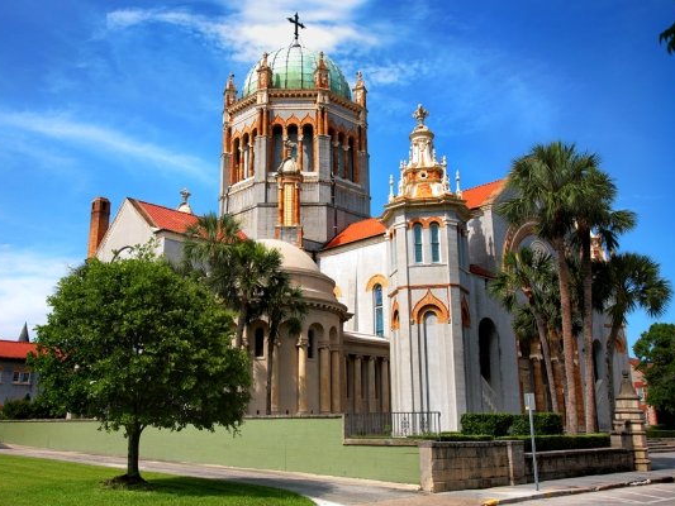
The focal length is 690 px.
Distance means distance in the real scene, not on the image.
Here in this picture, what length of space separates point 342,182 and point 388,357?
1877cm

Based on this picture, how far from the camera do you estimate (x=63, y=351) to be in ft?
63.2

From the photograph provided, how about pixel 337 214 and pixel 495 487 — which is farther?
pixel 337 214

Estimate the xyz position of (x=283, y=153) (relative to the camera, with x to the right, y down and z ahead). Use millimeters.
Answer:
(-4583, -8357, 57821)

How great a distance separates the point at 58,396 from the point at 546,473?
1613 cm

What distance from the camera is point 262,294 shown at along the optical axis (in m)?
34.2

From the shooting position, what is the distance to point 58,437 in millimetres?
37373

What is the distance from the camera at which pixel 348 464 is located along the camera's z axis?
75.7ft

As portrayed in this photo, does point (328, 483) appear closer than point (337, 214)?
Yes

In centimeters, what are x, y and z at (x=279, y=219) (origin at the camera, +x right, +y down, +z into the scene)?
(-449, -259, 5298)

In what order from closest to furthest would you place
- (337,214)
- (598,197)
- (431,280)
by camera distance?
(598,197)
(431,280)
(337,214)

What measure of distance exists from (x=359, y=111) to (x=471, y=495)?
46855mm

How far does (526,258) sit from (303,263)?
41.8 feet

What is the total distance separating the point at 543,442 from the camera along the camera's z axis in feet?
84.3

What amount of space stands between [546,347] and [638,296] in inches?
197

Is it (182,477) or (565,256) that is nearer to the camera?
(182,477)

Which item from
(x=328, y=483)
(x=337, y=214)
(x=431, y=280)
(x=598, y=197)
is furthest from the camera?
(x=337, y=214)

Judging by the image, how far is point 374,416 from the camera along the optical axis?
2405 cm

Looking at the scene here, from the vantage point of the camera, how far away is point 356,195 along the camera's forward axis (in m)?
59.5

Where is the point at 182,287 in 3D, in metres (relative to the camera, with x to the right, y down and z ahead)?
(-4.65, 1.05, 20.64)

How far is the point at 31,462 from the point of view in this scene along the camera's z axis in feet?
86.5

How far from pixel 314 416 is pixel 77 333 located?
9264 mm

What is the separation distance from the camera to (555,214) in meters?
31.4
